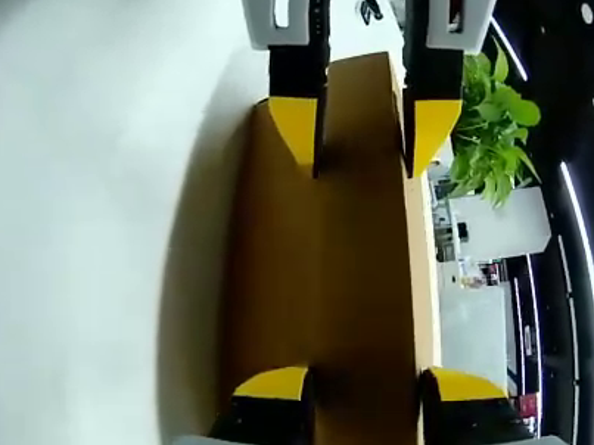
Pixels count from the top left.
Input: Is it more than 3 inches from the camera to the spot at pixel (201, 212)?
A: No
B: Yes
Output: B
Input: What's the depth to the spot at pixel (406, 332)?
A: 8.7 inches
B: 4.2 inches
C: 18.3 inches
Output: B
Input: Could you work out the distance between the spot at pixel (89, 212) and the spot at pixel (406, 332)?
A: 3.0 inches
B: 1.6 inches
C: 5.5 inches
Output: C
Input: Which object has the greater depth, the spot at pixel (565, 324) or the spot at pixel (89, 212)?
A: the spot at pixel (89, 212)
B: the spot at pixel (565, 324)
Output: B
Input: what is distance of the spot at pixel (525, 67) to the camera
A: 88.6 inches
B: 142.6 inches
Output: B
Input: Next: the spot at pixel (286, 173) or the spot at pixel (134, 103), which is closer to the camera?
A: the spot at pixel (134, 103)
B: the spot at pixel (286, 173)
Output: A
